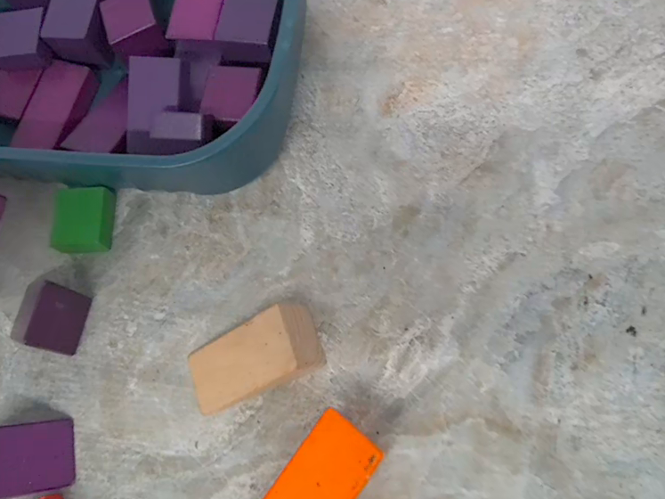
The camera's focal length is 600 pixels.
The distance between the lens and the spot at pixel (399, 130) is 330mm.
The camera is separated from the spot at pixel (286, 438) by 298mm.
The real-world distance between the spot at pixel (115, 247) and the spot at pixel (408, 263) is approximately 165mm.
